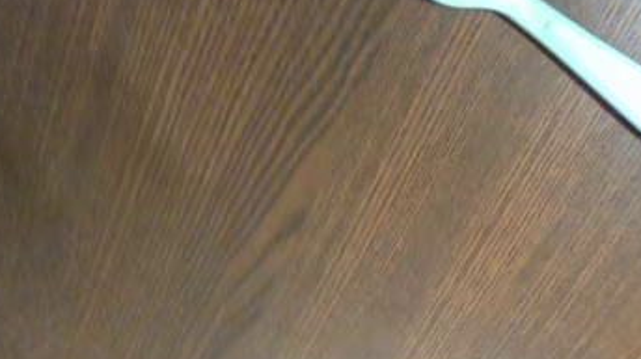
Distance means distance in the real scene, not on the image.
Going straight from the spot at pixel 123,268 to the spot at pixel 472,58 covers 17.3 centimeters.
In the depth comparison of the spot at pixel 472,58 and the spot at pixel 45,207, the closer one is the spot at pixel 472,58.
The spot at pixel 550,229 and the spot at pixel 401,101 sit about 8.8 centimeters from each other.
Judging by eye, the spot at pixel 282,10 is 23.1 centimeters from the camera.
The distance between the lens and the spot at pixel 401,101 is 23.9 centimeters.
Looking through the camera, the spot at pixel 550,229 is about 25.3 centimeters away.
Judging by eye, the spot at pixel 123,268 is 27.7 centimeters from the camera.
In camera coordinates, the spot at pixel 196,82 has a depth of 24.4 centimeters.
